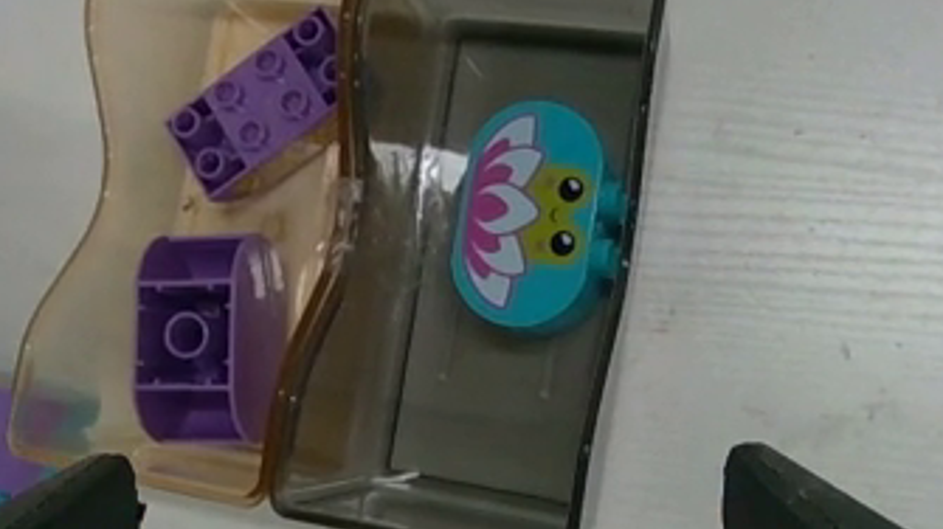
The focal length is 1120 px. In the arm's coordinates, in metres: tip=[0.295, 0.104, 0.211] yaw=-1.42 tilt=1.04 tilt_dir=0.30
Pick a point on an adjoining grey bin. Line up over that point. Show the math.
Adjoining grey bin: at (502, 26)
Going straight down, the gripper lands at: (604, 481)
Offset right in the picture: about -0.026 m
Offset up in the picture: about 0.141 m
Picture right, in the arm's axes = (cos(yaw), sin(yaw)) = (cos(-1.42), sin(-1.42)) = (0.150, -0.989)
Picture up, in the arm's axes = (-sin(yaw), cos(yaw)) = (0.989, 0.150)
Move = offset right * picture right + offset up * picture up = -0.026 * (0.150, -0.989) + 0.141 * (0.989, 0.150) = (0.136, 0.047) m
Target = tip + move = (0.295, 0.104) + (0.136, 0.047) = (0.431, 0.151) m
Distance to move = sqrt(0.136^2 + 0.047^2) = 0.144 m
Lined up before the move (within 0.02 m)? 0.144 >= 0.02, so no
